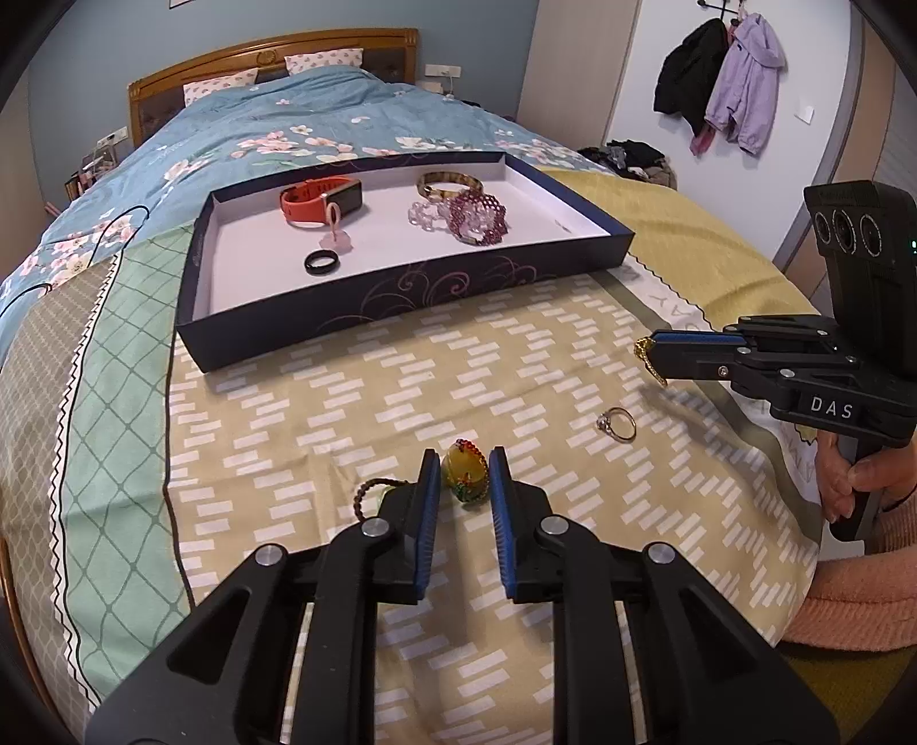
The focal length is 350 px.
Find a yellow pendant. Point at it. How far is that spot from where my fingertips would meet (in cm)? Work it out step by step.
Where the fingertips would meet: at (461, 461), depth ≈ 13.1 cm
Yellow pendant: at (465, 470), depth ≈ 12.4 cm
Forward = object depth − fingertip depth = 12.4 − 13.1 = -0.7 cm
Right of the fingertips ≈ 0.1 cm
Down from the fingertips ≈ 0.2 cm
Total distance = √(forward² + right² + down²) = √((-0.7)² + 0.1² + 0.2²) = 0.7 cm
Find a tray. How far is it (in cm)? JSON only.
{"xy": [402, 298], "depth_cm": 17.9}
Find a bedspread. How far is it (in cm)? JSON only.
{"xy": [356, 402], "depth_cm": 14.8}
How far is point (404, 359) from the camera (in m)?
0.167
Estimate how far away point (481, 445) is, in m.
0.143
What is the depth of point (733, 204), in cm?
113.0
